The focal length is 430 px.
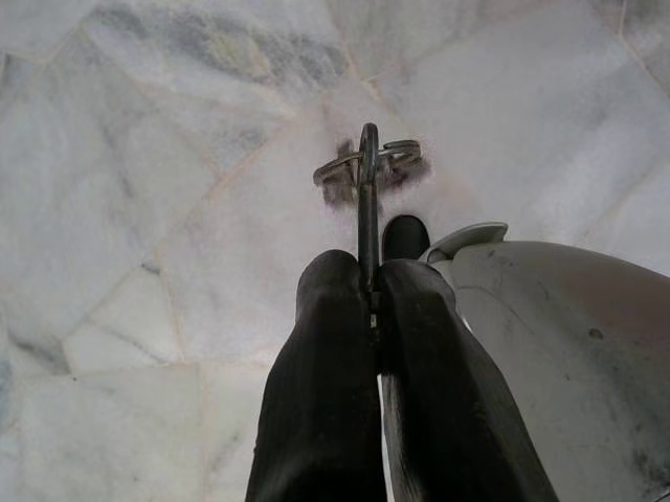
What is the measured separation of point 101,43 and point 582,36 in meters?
0.703

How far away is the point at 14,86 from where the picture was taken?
65.5cm

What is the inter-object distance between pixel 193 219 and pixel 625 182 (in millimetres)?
640

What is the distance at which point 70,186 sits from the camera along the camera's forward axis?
26.19 inches

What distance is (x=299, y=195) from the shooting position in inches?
24.78

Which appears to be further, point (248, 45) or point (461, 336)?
point (248, 45)

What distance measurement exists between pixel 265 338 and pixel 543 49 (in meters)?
0.586

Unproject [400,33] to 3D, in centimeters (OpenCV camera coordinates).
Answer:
(8.9, -30.8, 59.4)

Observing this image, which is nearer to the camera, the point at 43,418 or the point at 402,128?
the point at 402,128

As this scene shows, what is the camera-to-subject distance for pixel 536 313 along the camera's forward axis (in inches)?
6.40

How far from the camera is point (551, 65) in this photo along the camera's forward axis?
589mm

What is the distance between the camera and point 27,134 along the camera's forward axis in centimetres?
66.3

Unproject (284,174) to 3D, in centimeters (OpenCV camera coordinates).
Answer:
(-7.9, -11.5, 62.8)

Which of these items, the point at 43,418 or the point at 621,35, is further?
the point at 43,418

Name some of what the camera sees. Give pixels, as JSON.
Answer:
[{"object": "key ring", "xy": [367, 165]}]

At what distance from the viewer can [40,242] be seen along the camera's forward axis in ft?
2.231

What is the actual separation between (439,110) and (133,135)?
0.462m

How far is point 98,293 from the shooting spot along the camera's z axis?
2.225 ft
